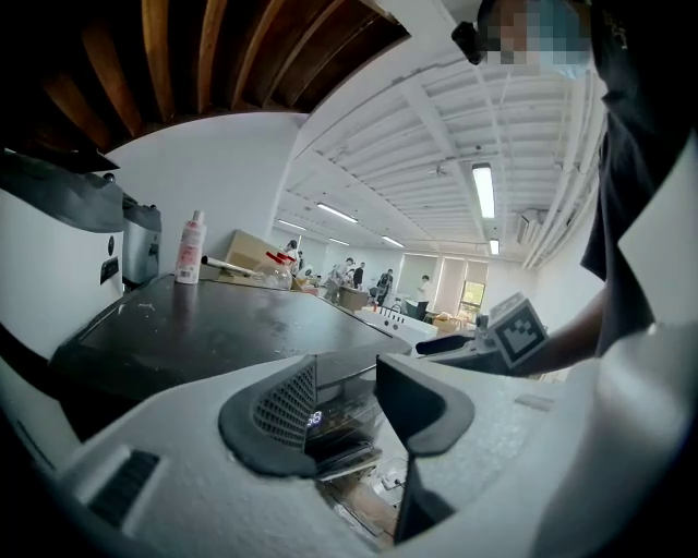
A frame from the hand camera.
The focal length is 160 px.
> What's the depth to the point at <301, 267>?
3.89 m
> the point at <404, 289> vs the point at <211, 179>, which is further away
the point at <404, 289>
> Calculate the distance from the point at <211, 179> to the point at <253, 178>.
0.38 m
> Find the real distance, not the image one, between the point at <335, 229> and the point at <404, 289>.
2.84 m
> How far back from the lens is the point at <253, 178>?
1.25 m
> What distance separates the point at <327, 256> from the point at <411, 201>?
3.12 m
> From the camera's point of view, which is nearer: the point at <411, 201> or the point at <327, 256>?
the point at <411, 201>
> How far away does the point at <335, 229> sit from the point where this was shot?
5.17 m
